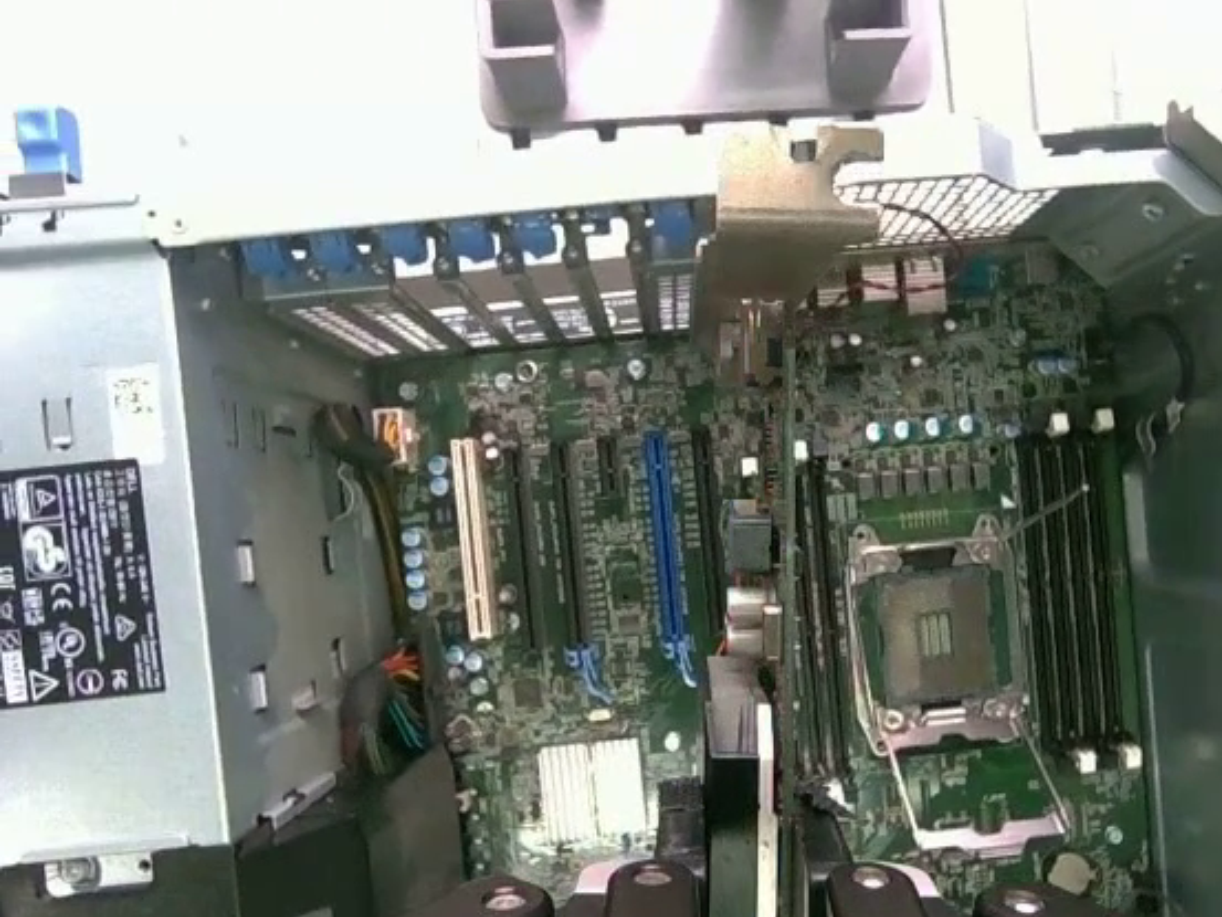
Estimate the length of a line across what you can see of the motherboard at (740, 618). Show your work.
Physical size ≈ 30.5 cm
Edges: (443, 656), (1124, 570)
Apparent size = √((1124 - 443)² + (656 - 570)²) = 686 px
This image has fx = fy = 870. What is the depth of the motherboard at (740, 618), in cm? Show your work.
Distance from the camera = focal length × physical size / apparent size = 870 × 30.5 / 686 = 38.7 cm
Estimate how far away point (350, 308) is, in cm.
29.1
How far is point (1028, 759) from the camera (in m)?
0.389
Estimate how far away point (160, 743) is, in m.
0.236
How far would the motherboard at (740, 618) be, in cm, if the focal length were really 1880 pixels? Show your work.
Distance from the camera = focal length × physical size / apparent size = 1880 × 30.5 / 686 = 83.6 cm
